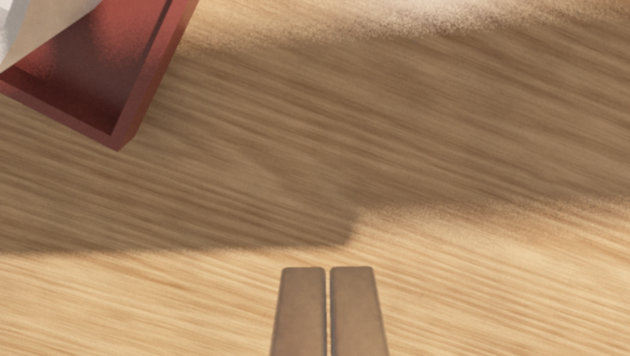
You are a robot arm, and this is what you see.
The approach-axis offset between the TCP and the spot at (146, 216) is 6.7 cm.
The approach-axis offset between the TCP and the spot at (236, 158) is 6.7 cm.
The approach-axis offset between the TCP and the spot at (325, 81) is 6.6 cm.
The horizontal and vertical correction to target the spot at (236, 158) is 3.6 cm left and 2.3 cm up.
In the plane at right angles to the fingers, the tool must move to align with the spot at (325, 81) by 0.1 cm left and 5.3 cm up.
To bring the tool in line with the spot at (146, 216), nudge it left.
